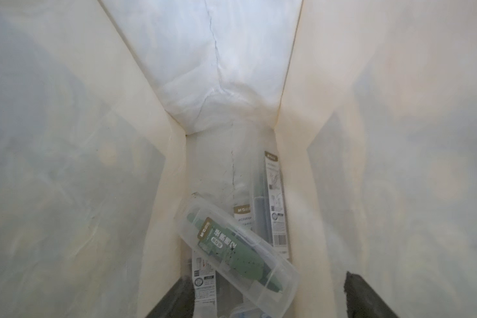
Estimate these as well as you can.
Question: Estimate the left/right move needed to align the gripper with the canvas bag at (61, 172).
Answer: Roughly 0.099 metres to the left.

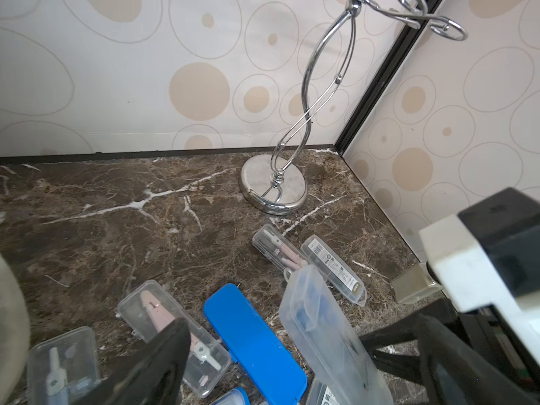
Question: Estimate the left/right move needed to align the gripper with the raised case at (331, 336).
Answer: Roughly 0.017 metres to the right.

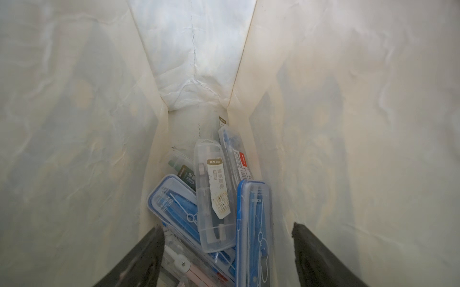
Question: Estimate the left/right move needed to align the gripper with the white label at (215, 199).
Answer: Roughly 0.016 metres to the left.

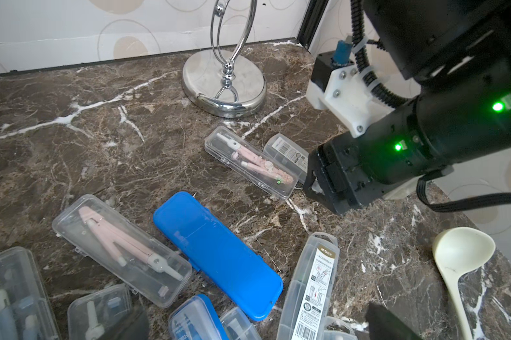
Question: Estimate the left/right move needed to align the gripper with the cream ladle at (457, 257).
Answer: Roughly 0.290 metres to the right.

